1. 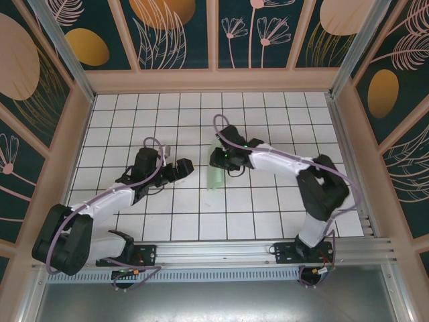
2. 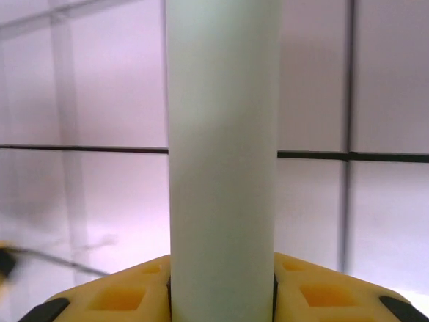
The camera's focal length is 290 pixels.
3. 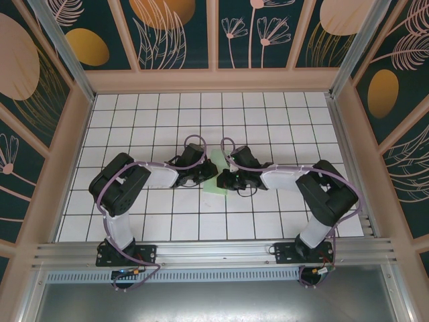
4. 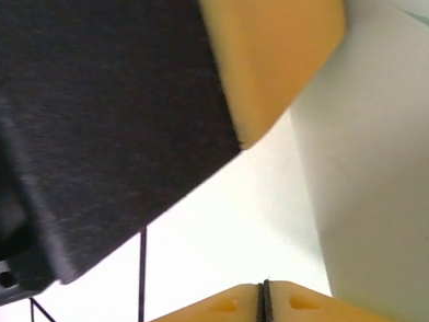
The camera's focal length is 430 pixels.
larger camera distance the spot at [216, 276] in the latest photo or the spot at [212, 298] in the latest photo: spot at [216, 276] in the latest photo
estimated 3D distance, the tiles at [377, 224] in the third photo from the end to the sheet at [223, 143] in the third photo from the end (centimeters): 11.4
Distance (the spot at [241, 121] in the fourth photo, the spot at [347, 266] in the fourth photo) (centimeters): 5.5
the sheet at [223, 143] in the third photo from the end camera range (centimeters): 5.5
